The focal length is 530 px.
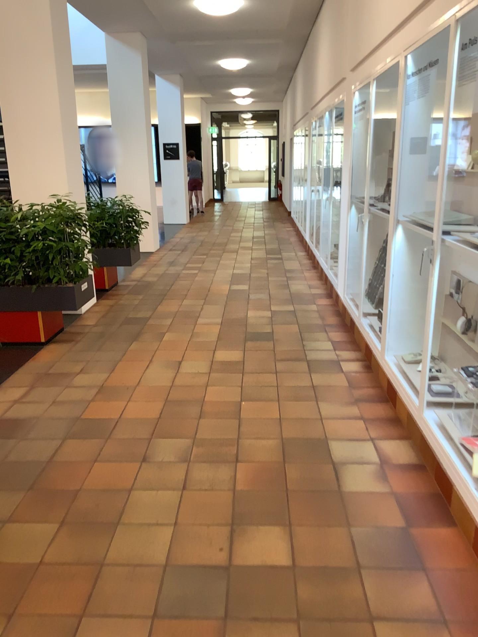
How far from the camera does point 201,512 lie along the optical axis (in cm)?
240

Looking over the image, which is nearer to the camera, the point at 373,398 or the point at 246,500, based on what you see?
the point at 246,500

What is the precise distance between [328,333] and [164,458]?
2328 millimetres

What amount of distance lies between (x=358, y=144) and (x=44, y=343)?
10.4ft

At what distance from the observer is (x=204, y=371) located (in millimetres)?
4012

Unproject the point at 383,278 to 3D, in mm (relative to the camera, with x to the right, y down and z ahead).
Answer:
(1062, -240, 3859)

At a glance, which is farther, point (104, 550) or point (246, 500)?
point (246, 500)

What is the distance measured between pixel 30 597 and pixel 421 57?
11.1ft

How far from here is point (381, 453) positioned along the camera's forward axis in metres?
2.87

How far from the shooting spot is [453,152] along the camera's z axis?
8.13 feet

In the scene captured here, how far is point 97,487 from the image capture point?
8.48 feet

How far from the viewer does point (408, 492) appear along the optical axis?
8.30 feet

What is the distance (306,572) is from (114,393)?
201cm

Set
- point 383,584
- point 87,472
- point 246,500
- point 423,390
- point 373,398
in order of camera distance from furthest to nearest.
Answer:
point 373,398 → point 423,390 → point 87,472 → point 246,500 → point 383,584

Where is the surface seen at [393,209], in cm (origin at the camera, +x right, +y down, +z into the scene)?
(104, -68, 353)

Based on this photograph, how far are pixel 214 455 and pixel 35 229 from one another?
269 cm

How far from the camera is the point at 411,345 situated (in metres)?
3.53

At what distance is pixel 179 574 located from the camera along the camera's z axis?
2.04 m

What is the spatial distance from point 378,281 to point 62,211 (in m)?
2.69

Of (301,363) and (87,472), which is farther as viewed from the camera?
(301,363)

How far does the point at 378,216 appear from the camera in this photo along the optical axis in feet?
13.1

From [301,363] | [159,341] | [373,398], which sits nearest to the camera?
[373,398]

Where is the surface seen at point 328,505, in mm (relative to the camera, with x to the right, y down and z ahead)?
(418, 894, 2438)
